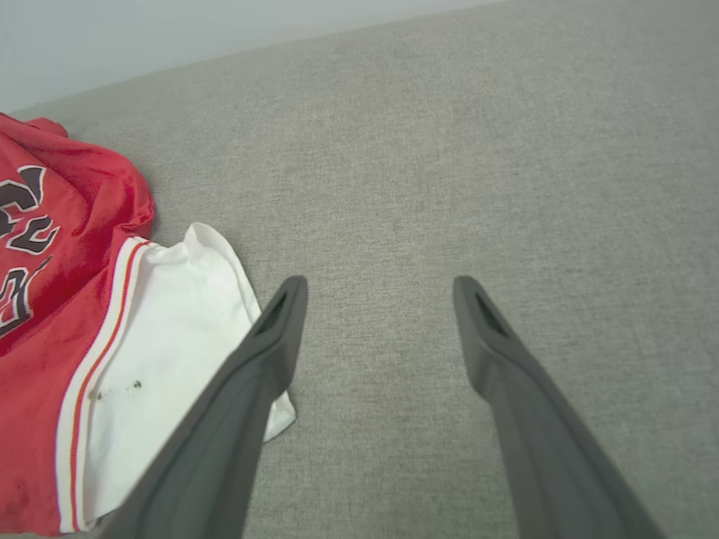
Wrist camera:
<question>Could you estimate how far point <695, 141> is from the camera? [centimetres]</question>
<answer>21.2 centimetres</answer>
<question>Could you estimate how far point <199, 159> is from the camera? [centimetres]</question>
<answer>29.6 centimetres</answer>
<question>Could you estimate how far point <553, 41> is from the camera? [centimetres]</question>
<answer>29.2 centimetres</answer>
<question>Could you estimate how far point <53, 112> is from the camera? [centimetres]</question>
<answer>43.4 centimetres</answer>
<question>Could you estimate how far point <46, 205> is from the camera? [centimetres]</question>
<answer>27.0 centimetres</answer>
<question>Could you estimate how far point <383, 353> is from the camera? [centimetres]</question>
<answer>18.8 centimetres</answer>
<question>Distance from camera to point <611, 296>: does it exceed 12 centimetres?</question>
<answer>Yes</answer>
